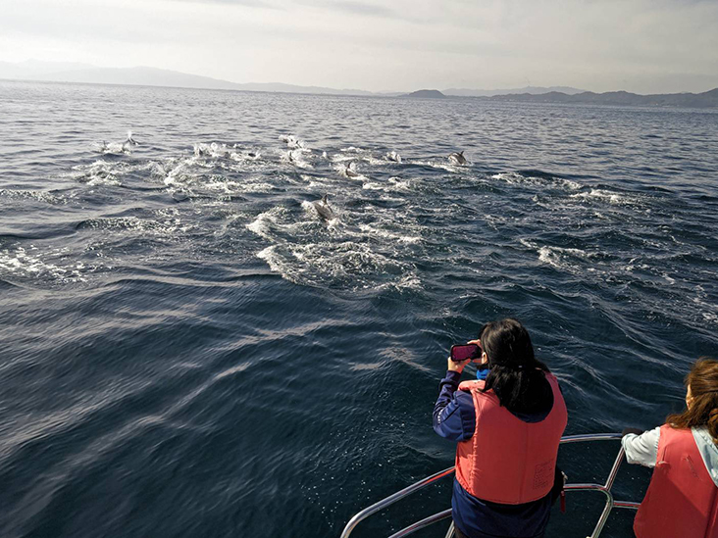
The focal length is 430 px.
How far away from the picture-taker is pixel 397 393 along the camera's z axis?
8387 mm

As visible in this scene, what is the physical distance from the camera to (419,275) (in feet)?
43.4

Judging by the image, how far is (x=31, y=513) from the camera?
585 cm

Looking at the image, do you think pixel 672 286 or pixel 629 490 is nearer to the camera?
pixel 629 490

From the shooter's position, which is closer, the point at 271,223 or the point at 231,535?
the point at 231,535

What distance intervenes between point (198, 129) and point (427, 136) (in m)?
26.7

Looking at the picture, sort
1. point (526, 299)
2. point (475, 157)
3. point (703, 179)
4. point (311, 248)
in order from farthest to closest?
point (475, 157) > point (703, 179) > point (311, 248) > point (526, 299)

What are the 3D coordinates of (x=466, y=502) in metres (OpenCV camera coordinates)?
(0.95, 2.06, 3.83)

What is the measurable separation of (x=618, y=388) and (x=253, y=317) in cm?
838

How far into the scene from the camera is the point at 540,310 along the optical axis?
11540 millimetres

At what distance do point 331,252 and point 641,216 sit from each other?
49.1 feet

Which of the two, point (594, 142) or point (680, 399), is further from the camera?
point (594, 142)

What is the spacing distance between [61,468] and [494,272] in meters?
11.7

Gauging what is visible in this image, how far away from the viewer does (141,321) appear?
10494 mm

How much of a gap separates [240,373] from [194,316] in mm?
2872

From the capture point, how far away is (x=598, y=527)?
4.63 meters

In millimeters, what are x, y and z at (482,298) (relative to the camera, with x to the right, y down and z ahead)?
(3393, 809, 11930)

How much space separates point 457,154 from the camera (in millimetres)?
31903

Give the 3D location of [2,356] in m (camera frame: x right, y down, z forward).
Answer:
(-7.28, 1.78, 8.89)

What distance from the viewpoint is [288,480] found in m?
6.42

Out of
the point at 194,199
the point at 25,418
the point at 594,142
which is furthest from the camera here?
the point at 594,142

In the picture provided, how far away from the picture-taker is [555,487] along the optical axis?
3.97 meters

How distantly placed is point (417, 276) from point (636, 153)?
39.4m
